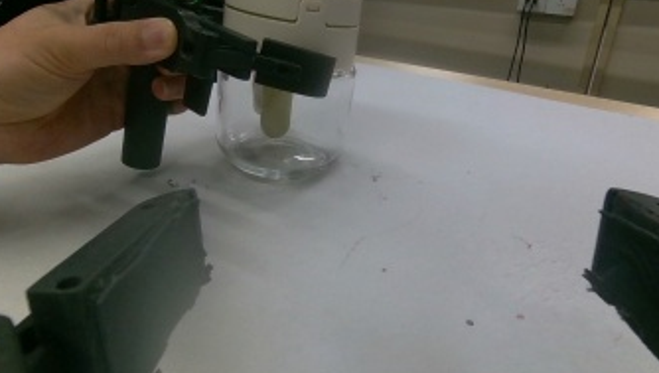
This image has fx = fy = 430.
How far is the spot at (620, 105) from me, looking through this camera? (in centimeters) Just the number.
43.6
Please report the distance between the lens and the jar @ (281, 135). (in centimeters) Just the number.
25.7
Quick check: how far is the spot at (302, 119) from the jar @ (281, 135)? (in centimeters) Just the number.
1.6
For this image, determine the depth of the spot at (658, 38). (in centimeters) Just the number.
116.0
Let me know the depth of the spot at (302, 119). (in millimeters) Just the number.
255
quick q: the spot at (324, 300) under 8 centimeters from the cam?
No.
